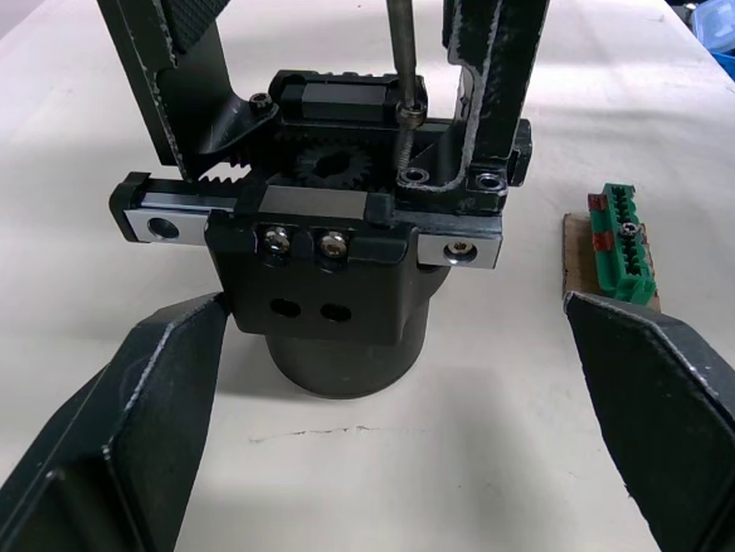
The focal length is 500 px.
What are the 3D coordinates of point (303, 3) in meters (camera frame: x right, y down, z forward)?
(-0.039, -0.167, 0.302)

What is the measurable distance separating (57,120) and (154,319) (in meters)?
0.202

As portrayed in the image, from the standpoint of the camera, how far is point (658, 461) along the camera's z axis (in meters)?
0.072

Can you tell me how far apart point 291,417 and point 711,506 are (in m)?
0.093

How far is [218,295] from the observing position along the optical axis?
0.307 ft

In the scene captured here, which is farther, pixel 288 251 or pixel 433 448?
pixel 433 448

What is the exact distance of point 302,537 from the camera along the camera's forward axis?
112 mm

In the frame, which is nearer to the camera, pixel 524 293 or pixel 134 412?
pixel 134 412

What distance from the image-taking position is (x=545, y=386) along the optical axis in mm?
134

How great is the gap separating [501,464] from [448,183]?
0.073m

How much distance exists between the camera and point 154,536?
65 mm

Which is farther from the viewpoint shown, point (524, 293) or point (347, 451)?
point (524, 293)

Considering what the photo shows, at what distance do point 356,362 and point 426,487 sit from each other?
0.112 feet

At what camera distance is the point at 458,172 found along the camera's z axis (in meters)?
0.086

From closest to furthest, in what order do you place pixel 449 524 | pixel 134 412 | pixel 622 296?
pixel 134 412, pixel 449 524, pixel 622 296

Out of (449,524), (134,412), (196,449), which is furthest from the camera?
(449,524)

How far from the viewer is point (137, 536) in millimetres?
64

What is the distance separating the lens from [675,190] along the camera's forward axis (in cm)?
18.5

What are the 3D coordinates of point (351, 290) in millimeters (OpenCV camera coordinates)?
(-3, 2, 85)

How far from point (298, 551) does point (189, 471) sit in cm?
4.5

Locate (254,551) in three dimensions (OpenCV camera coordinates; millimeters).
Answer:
(-25, 62, 110)

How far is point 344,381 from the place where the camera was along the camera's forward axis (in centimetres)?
12.4
